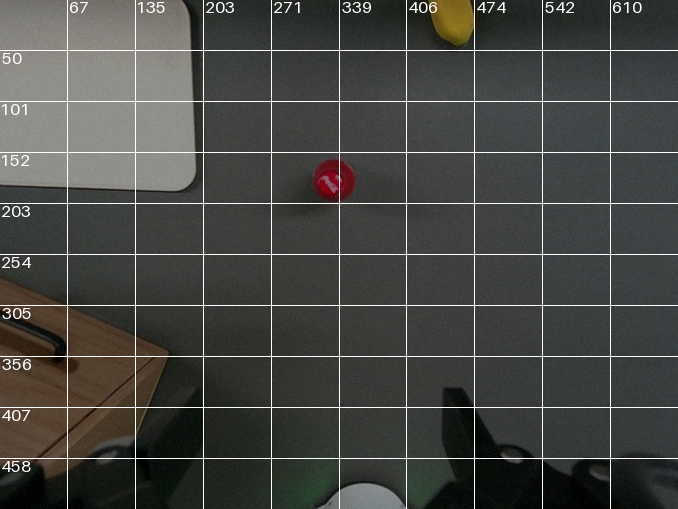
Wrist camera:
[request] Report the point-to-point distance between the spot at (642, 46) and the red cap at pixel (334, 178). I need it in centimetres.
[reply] roughly 47.8 cm
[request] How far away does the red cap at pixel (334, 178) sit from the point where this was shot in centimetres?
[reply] roughly 46.8 cm
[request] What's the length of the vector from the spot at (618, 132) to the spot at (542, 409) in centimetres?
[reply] roughly 45.4 cm
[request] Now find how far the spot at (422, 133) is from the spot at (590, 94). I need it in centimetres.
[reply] roughly 24.4 cm
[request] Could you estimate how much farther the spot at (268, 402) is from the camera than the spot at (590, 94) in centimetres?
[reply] roughly 10.9 cm
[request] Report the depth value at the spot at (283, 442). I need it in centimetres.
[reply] roughly 70.0 cm
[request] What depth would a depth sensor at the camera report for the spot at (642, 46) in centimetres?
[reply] roughly 56.0 cm
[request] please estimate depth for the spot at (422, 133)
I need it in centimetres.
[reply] roughly 58.7 cm
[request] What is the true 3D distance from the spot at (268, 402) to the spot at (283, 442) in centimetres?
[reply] roughly 8.1 cm
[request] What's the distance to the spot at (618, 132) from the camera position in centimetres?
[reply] roughly 58.5 cm
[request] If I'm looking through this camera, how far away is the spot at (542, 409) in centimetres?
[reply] roughly 68.2 cm
